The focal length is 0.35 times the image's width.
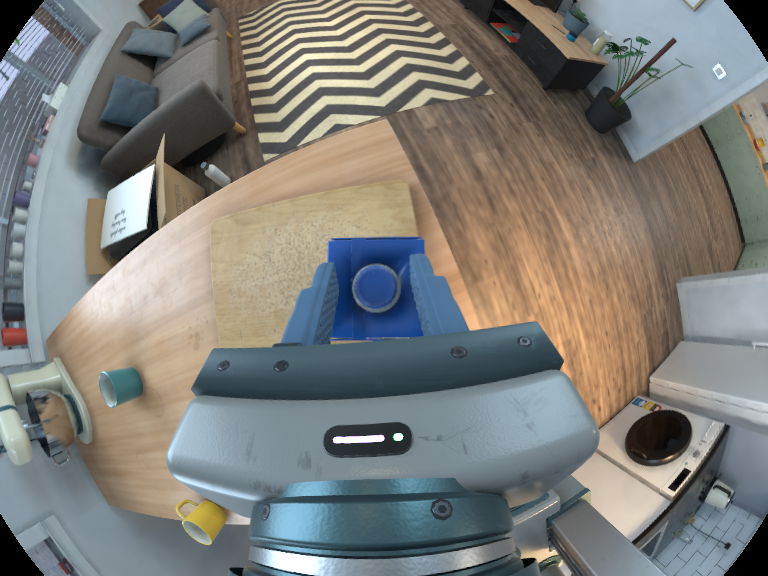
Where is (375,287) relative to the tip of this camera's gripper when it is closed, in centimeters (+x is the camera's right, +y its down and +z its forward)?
(0.1, 0.9, -0.1)

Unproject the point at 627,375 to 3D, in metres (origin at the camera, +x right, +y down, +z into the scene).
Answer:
(1.741, 0.626, 1.284)

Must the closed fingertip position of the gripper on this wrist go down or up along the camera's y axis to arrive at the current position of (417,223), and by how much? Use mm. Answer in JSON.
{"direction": "up", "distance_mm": 96}

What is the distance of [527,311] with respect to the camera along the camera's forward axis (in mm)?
1315

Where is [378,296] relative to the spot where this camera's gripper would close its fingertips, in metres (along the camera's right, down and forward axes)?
(0.003, 0.015, -0.002)

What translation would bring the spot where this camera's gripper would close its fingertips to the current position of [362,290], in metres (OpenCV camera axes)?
(-0.007, 0.011, -0.002)

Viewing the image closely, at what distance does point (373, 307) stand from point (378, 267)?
0.024 metres

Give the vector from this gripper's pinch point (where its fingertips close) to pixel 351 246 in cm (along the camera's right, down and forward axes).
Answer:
(-1.5, -1.8, 1.5)

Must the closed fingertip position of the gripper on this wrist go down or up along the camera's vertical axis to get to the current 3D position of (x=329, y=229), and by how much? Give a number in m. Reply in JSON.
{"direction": "up", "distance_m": 0.081}

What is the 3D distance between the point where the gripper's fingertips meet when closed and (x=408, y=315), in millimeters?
38

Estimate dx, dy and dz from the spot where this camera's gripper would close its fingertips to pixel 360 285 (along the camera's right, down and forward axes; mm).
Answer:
(-8, 8, -1)

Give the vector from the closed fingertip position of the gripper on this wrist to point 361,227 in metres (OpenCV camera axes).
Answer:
(-0.028, -0.084, 0.242)

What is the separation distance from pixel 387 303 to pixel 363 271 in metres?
0.024

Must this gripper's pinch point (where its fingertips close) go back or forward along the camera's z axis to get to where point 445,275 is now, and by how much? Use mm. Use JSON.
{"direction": "forward", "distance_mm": 259}

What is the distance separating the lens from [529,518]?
326 millimetres

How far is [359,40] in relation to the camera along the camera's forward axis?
1431 millimetres

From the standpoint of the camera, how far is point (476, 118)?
1.387m

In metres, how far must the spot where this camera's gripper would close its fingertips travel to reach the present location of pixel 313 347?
0.092

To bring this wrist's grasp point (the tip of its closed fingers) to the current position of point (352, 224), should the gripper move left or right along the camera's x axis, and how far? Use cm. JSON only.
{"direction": "left", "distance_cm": 4.2}

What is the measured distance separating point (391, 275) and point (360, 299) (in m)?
0.024
